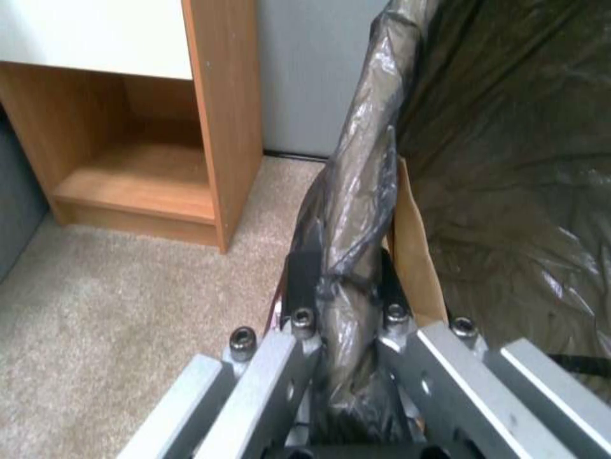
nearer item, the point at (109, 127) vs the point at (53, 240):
The point at (53, 240).
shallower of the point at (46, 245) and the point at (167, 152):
The point at (46, 245).
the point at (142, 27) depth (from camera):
41 centimeters.
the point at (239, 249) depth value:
67 centimeters.
